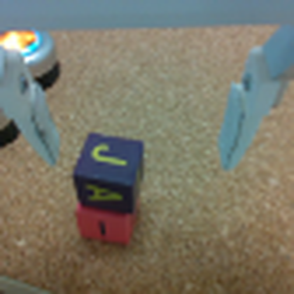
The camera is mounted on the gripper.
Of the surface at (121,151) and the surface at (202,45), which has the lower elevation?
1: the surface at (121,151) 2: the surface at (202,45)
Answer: 2: the surface at (202,45)
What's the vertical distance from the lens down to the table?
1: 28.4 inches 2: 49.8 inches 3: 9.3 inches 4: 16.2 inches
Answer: 3: 9.3 inches
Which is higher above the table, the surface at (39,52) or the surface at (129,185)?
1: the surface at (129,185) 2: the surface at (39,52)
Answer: 1: the surface at (129,185)
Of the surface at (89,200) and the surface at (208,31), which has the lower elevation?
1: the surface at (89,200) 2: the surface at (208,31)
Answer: 2: the surface at (208,31)
